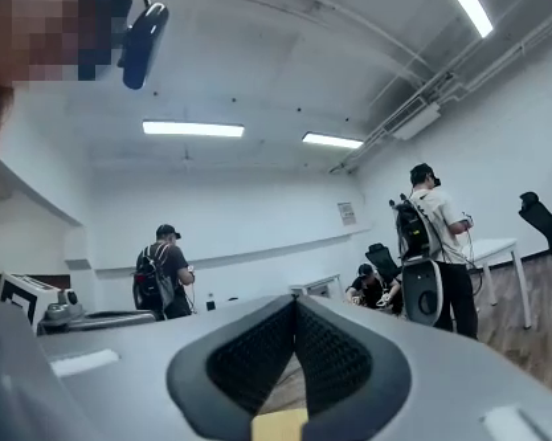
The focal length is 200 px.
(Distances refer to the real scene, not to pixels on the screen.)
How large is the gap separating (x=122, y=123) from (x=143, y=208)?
129.6 centimetres

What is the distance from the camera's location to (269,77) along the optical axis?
214.3 cm

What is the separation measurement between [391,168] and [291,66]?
9.108 feet

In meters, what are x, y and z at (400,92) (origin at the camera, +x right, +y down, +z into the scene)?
(2.052, -2.121, 2.529)

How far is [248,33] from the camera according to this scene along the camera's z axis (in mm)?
1565

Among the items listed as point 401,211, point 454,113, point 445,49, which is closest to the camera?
point 401,211

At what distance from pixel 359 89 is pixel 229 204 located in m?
2.813

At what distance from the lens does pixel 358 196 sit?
14.462ft

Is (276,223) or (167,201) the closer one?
(167,201)

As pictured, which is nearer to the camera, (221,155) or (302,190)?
(221,155)

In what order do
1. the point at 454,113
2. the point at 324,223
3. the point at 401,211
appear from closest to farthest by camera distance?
the point at 401,211, the point at 454,113, the point at 324,223

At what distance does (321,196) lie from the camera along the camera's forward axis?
160.10 inches

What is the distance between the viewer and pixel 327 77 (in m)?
2.237

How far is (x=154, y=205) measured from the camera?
9.709 feet

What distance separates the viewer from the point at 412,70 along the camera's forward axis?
199.1 centimetres

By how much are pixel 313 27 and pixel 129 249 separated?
3.734 meters

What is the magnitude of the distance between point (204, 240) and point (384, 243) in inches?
141.05

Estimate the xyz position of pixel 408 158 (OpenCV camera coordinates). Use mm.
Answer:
(2485, -1140, 3150)

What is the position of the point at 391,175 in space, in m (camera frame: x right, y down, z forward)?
(2.328, -0.885, 3.567)

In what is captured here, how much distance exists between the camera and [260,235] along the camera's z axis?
346.0 centimetres

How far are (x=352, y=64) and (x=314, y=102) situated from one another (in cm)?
80.0

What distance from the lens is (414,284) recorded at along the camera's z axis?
114.0 cm

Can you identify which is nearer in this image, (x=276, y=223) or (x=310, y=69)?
(x=310, y=69)
